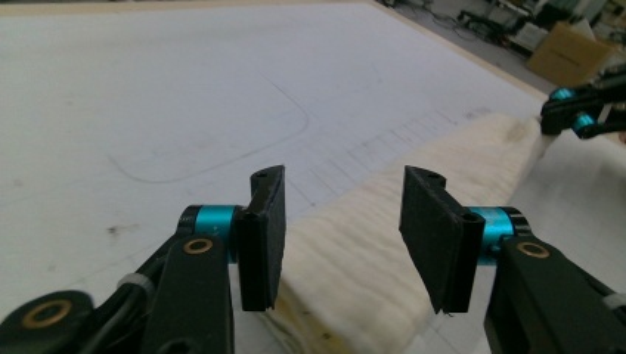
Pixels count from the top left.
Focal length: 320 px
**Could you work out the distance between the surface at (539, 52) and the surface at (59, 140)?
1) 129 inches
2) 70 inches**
1

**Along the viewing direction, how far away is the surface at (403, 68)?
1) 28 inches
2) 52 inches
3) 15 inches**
3

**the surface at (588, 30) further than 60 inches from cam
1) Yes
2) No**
1

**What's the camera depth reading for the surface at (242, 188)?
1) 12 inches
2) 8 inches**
2

